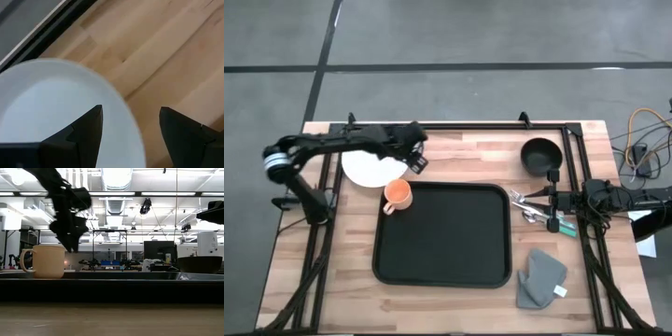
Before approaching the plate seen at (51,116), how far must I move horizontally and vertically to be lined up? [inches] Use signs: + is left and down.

4.5, 2.8

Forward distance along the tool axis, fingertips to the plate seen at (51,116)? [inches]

4.2

